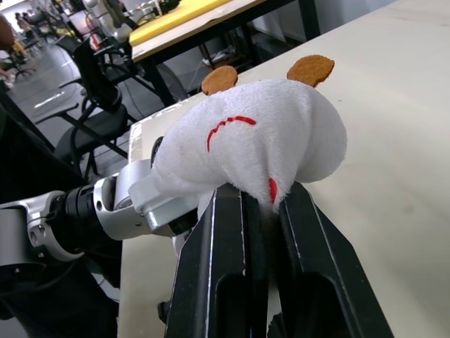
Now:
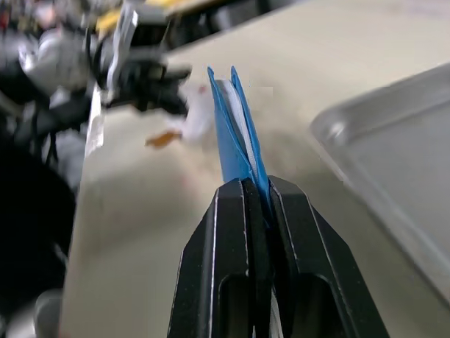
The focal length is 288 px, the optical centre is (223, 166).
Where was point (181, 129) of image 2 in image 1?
hidden
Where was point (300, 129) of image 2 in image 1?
[424, 254]
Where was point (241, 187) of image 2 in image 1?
on the gripper
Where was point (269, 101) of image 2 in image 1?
[360, 183]
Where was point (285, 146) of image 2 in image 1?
[408, 288]
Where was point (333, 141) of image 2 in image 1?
out of view
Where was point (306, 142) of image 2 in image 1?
[444, 286]
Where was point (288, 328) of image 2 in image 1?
on the gripper
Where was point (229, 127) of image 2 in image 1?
moved
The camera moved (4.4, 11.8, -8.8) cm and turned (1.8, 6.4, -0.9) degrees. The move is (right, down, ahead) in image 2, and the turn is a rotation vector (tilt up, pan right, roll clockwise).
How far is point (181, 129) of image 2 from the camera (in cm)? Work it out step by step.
In image 1: hidden, so can't triangulate
Estimated depth ~ 36.6 cm
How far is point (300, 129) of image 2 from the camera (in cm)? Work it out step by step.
In image 1: (424, 254)
Lens distortion: too large to triangulate
Estimated depth ~ 32.0 cm
